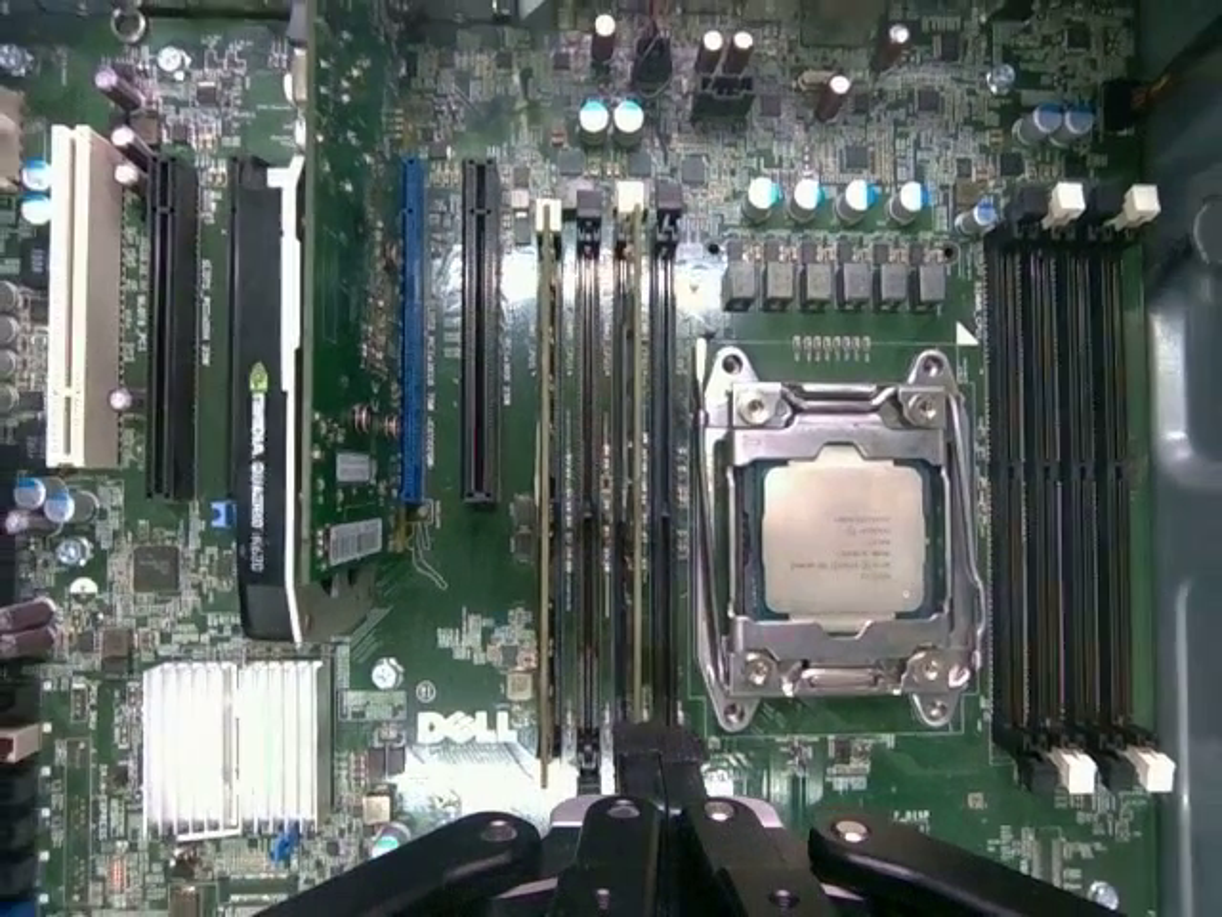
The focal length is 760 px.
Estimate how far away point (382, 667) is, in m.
0.200
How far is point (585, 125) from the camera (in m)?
0.200
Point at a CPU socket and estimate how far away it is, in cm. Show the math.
Pixel: (841, 537)
Edges: (838, 384), (838, 694)
Apparent size = 694 - 384 = 310 px
True size ≈ 8.3 cm
Distance from the camera = focal length * true size / apparent size = 760 * 8.3 / 310 = 20.3 cm
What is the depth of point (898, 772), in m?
0.206
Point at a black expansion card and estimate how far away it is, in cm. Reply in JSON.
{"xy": [270, 383], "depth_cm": 13.4}
